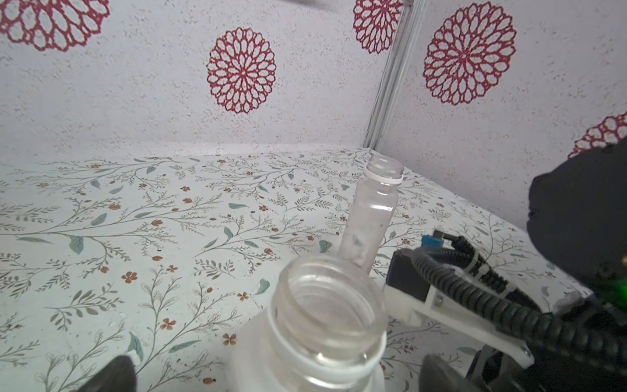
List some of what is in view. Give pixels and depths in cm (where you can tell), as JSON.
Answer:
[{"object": "orange-based bottle", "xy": [329, 307]}, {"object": "purple-label bottle", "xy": [374, 211], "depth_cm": 32.3}]

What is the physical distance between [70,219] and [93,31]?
319 mm

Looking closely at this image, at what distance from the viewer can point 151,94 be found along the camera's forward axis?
0.558 metres

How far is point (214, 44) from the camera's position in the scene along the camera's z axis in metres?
0.586

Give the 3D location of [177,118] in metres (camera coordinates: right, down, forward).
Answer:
(-0.295, -0.155, 0.604)

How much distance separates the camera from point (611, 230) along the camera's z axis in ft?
0.453

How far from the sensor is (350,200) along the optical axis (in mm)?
569

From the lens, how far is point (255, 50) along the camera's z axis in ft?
2.092

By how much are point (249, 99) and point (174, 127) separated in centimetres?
17.8

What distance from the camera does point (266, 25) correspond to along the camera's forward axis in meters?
0.628

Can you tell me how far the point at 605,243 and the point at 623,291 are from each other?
0.84 inches

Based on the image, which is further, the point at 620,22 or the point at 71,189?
the point at 620,22

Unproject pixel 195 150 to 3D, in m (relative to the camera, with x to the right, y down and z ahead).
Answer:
(-0.254, -0.089, 0.602)

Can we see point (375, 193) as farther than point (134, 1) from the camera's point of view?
No

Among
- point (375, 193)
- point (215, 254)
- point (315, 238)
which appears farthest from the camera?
point (315, 238)

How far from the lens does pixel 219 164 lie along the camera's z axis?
1.892ft

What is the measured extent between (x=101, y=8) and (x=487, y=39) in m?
0.755

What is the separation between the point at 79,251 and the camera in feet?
1.023
